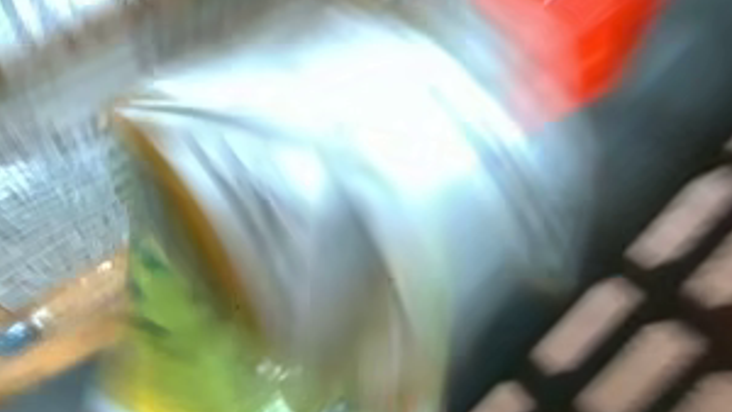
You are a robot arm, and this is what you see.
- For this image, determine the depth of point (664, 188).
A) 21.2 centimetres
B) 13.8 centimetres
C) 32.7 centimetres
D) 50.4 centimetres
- A
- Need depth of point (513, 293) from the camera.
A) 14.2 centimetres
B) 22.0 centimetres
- B
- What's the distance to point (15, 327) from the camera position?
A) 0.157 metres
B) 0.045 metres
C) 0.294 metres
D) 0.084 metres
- A
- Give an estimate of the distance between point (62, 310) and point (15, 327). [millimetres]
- 10 millimetres
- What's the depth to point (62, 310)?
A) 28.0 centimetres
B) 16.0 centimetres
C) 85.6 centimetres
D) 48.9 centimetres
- B
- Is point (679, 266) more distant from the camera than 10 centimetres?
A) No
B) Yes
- B
